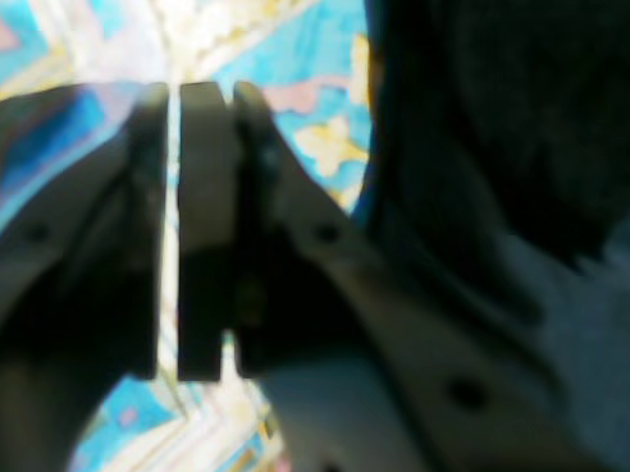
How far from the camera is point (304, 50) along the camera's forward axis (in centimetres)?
14.5

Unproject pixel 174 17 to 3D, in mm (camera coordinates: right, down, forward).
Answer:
(-26, -40, 122)

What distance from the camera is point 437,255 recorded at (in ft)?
0.57

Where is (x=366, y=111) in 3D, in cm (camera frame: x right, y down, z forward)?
(1.1, -2.8, 15.5)

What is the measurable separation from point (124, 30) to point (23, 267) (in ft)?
0.19

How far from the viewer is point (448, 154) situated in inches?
6.63

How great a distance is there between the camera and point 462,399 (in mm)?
68

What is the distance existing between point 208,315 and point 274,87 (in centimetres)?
6.2

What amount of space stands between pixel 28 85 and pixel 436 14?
0.296 ft

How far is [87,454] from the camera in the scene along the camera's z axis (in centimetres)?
13.7

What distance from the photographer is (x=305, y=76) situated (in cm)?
14.6

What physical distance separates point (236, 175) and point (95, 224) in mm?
21

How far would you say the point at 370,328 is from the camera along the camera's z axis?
7.4 centimetres

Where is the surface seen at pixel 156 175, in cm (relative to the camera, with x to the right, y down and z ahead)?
(-2.2, -0.8, 9.6)

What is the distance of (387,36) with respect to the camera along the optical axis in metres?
0.15

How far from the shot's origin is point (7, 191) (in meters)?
0.11
